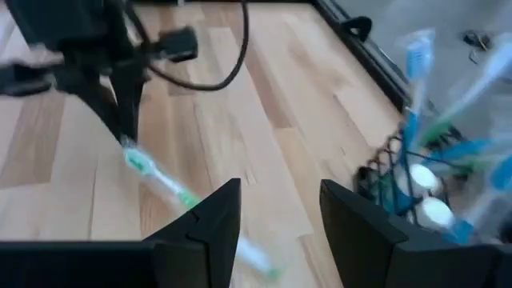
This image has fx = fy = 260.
To aim the arm at the toothbrush at (251, 255), jog it 1.5 cm to the left and 13.8 cm down.
In the gripper's forward direction, the gap from the tips to the toothbrush at (251, 255) measures 10.6 cm.
